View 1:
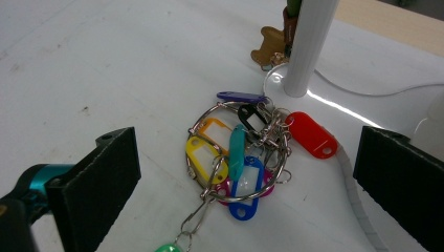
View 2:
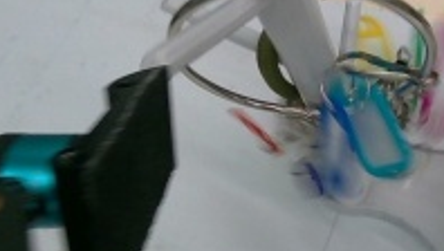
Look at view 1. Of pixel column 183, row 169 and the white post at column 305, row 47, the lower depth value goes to the white post at column 305, row 47.
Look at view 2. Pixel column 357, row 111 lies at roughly 192 millimetres from the camera.
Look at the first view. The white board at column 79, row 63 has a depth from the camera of 267 millimetres.
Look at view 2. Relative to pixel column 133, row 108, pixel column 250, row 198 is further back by 231 millimetres.
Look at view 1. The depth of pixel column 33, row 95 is 253 millimetres.
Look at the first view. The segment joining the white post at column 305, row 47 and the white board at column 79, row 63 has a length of 253 millimetres.
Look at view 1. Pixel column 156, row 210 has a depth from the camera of 182 millimetres.
